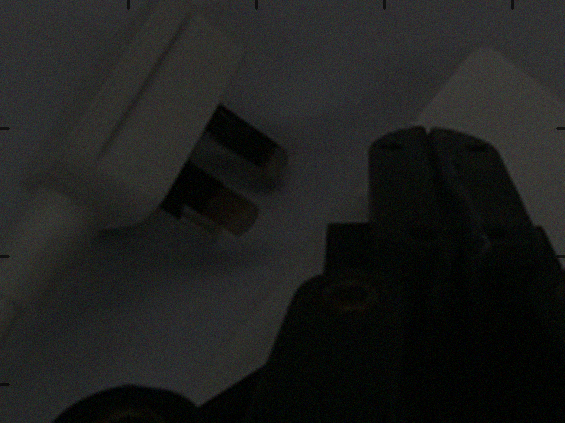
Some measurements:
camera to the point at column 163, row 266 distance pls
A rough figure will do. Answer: 14cm
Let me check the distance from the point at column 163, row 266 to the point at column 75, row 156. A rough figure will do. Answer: 4cm
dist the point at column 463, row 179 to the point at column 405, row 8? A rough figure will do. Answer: 7cm
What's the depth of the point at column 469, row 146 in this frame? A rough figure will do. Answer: 9cm
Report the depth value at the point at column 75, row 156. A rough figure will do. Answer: 10cm
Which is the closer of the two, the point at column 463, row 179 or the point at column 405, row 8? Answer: the point at column 463, row 179
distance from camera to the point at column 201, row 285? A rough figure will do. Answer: 13cm
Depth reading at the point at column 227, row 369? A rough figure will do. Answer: 10cm
